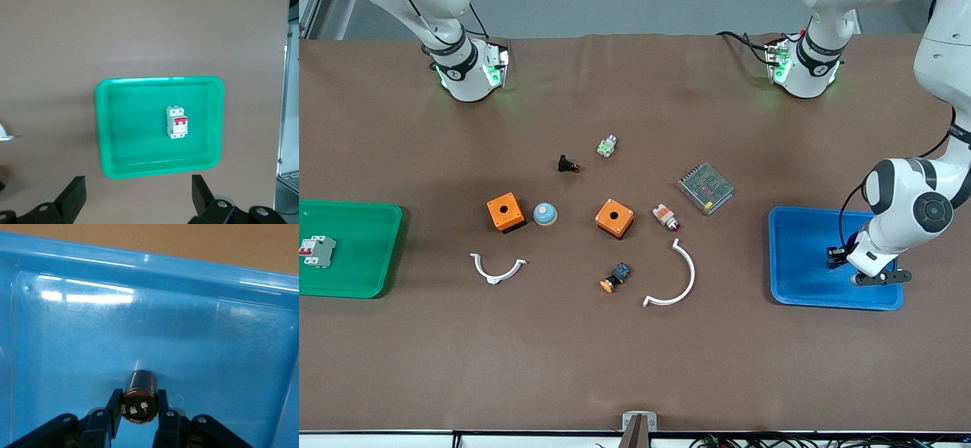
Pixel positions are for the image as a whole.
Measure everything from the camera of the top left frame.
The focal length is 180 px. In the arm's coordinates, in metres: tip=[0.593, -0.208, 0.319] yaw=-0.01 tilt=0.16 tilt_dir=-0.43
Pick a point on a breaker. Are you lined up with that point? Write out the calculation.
Breaker: at (177, 122)
Going straight down, the gripper lands at: (127, 114)
Offset right in the picture ≈ 0.117 m
Offset up in the picture ≈ -0.014 m
Picture right, in the arm's axes = (cos(yaw), sin(yaw)) = (cos(-0.01), sin(-0.01)) = (1.000, -0.010)
Picture up, in the arm's axes = (-sin(yaw), cos(yaw)) = (0.010, 1.000)
Move = offset right × picture right + offset up × picture up = 0.117 × (1.000, -0.010) + (-0.014) × (0.010, 1.000) = (0.117, -0.015) m
New position = tip + move = (0.593, -0.208) + (0.117, -0.015) = (0.710, -0.223) m
Distance to move = √(0.117² + (-0.015)²) = 0.118 m
Lined up (within 0.02 m)? 0.118 ≥ 0.02, so no
